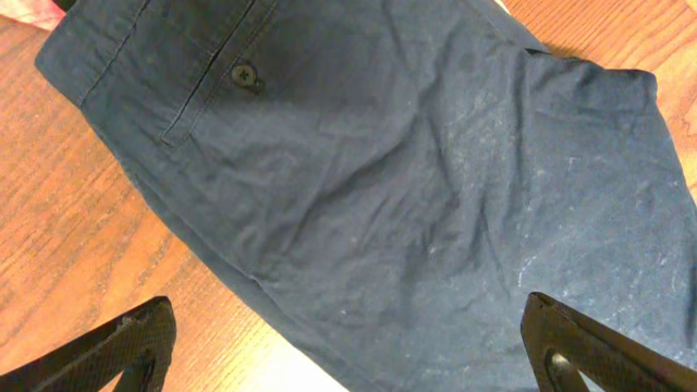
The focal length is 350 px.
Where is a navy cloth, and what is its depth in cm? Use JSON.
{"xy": [405, 172], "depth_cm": 24.8}
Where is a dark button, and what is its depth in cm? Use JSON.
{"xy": [243, 71], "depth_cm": 23.6}
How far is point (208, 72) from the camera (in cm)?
23.5
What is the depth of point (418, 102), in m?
0.244
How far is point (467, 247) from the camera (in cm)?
25.2
